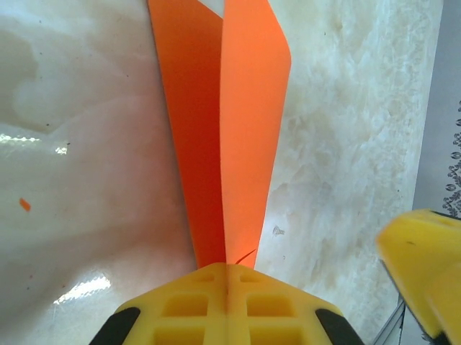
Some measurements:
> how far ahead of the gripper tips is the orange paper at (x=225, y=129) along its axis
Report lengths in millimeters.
47
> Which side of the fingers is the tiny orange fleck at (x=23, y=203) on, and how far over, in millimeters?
58 to the left
